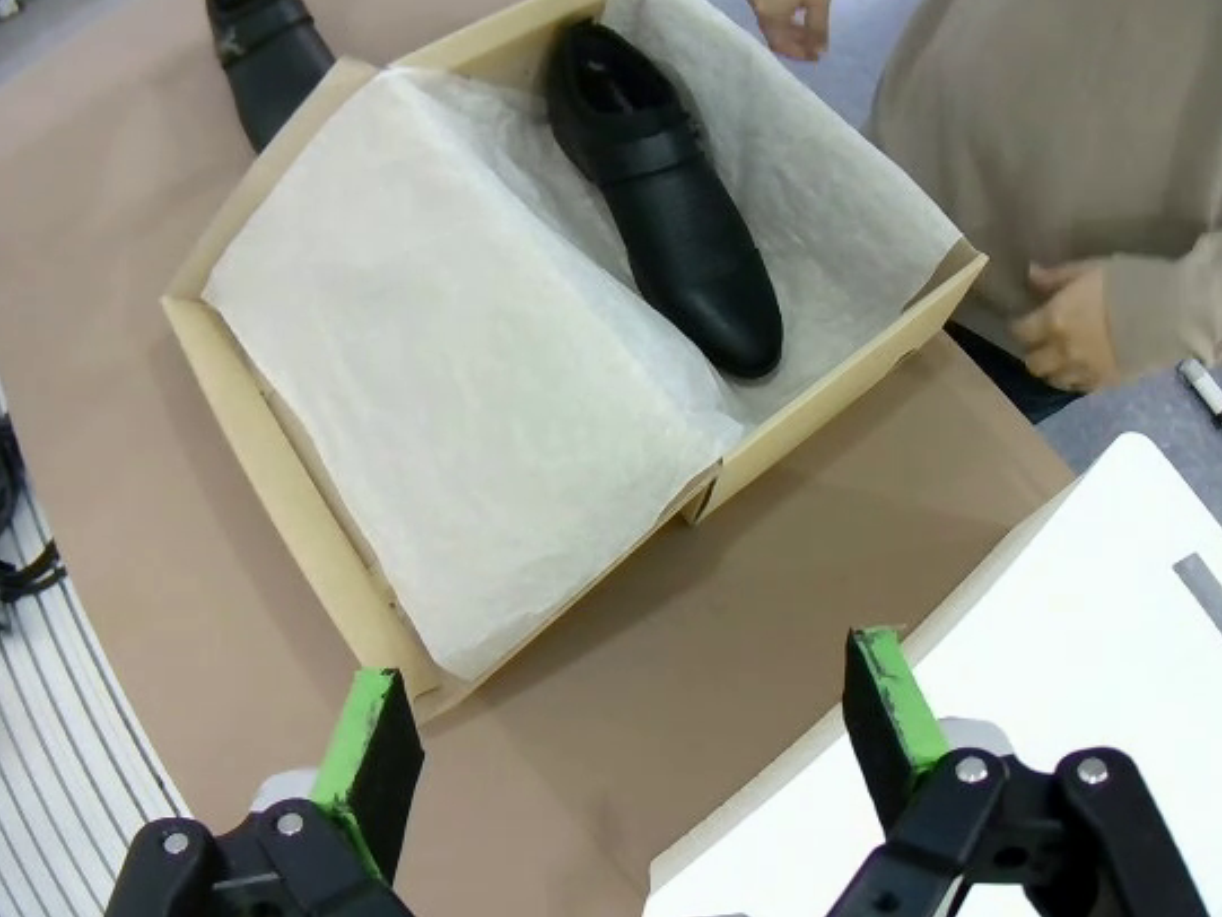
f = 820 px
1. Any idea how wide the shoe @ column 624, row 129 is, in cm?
7.2
